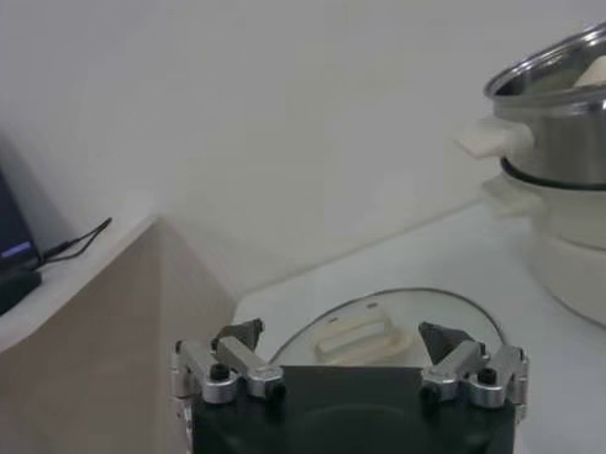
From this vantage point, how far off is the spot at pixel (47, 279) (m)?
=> Around 0.534 meters.
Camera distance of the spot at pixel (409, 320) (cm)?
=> Around 47.2 centimeters.
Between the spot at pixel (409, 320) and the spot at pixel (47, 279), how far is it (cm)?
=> Around 45.8 centimeters.
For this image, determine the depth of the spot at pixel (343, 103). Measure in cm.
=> Around 61.8 centimeters.
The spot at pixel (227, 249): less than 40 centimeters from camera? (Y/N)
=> N.
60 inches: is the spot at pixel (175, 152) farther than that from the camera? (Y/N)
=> N.
